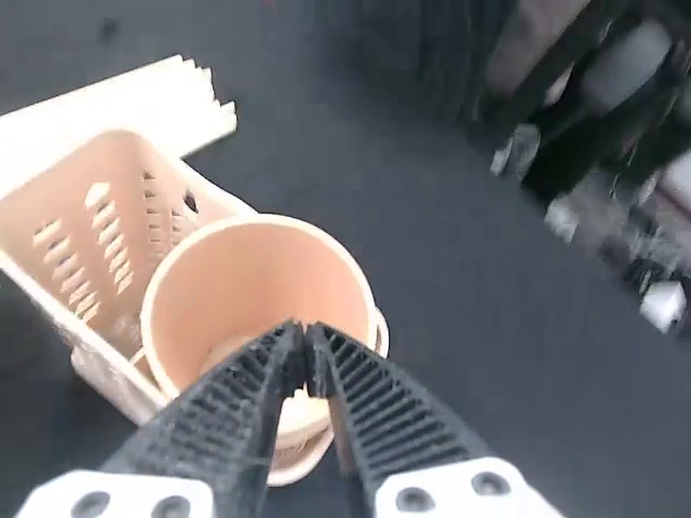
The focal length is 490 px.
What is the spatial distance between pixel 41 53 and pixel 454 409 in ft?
1.40

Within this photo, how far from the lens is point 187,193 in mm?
237

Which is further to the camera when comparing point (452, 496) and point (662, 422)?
point (662, 422)

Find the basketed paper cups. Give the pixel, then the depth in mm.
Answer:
[247, 281], 224 mm

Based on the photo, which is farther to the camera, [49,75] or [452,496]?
[49,75]

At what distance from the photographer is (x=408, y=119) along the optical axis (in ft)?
1.52

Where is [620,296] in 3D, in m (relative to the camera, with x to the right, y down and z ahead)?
(0.247, 0.039, 0.434)

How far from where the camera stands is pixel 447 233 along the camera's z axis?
41.6 centimetres

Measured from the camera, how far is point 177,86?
1.365 feet

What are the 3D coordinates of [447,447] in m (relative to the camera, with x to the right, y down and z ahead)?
(0.019, 0.034, 0.085)

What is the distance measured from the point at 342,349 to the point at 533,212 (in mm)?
384

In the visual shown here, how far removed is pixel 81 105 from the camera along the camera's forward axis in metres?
0.39

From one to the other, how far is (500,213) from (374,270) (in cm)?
13.9

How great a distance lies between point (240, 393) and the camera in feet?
0.33

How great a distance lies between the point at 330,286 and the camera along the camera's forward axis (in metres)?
0.21

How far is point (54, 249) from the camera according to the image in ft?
0.76

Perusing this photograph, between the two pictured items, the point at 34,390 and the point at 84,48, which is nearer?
the point at 34,390

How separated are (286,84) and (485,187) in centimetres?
20.4
